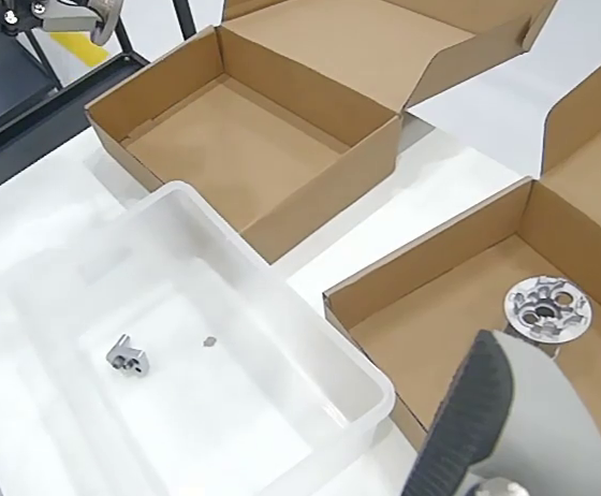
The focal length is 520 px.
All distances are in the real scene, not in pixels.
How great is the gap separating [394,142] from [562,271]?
7.91 inches

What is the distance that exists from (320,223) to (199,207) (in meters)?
0.139

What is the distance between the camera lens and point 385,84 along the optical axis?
0.589 meters

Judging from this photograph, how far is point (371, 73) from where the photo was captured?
606 millimetres

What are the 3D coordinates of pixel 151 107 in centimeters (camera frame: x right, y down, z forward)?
(-20.4, -18.3, 70.1)

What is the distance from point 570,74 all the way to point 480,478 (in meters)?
1.616

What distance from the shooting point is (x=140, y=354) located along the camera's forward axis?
462 millimetres

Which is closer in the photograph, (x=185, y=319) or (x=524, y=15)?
(x=185, y=319)

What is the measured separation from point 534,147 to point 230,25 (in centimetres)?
90.7

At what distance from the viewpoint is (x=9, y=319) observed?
20.51 inches

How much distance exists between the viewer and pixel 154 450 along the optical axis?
42.0 centimetres

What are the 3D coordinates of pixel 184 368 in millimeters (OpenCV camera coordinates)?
(-110, 117, 465)

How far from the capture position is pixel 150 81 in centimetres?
68.1

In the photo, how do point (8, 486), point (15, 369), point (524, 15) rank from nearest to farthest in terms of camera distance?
1. point (8, 486)
2. point (15, 369)
3. point (524, 15)

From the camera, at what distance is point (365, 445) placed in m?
0.384

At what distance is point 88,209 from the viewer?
604 mm

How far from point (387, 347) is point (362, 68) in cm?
33.0

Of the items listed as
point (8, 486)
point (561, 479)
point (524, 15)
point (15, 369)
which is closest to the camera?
point (561, 479)

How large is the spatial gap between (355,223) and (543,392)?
0.461 metres

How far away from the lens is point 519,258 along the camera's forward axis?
49.7 cm

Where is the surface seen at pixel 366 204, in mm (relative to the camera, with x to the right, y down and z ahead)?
(65, -39, 560)

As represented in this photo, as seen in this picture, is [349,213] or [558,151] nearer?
[558,151]

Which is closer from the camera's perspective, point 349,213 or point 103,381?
point 103,381
